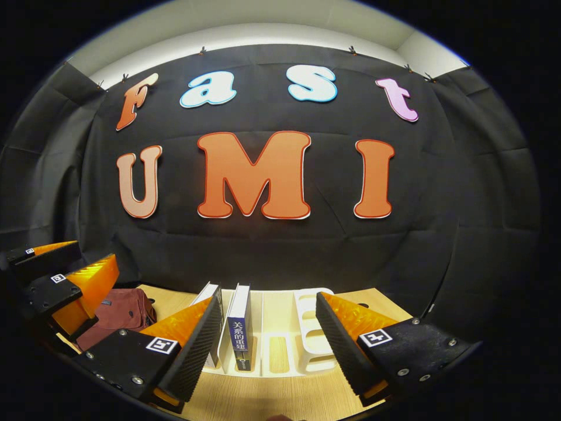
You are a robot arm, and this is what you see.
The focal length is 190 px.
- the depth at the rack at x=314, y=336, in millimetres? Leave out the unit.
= 296
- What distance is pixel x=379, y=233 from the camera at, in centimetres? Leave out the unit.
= 58.8
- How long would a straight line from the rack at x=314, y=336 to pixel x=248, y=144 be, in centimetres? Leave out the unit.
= 59.3
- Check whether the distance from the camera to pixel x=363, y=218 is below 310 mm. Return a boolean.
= False
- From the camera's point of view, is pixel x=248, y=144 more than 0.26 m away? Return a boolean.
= True
